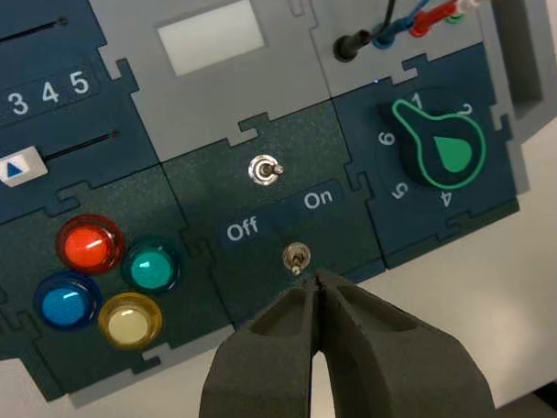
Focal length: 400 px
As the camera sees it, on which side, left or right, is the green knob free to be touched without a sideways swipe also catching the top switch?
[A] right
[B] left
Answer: A
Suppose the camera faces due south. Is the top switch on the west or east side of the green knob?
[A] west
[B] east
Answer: B
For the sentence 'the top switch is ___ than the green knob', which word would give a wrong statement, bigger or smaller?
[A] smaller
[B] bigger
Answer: B
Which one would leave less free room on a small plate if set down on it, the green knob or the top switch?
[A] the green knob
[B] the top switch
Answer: A
